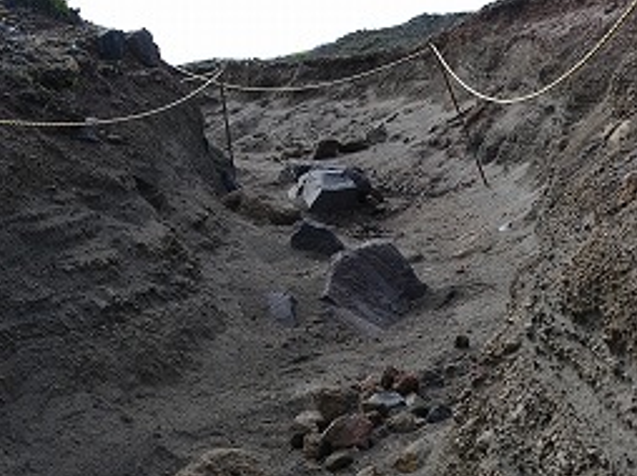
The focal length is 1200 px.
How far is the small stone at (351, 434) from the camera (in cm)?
525.8
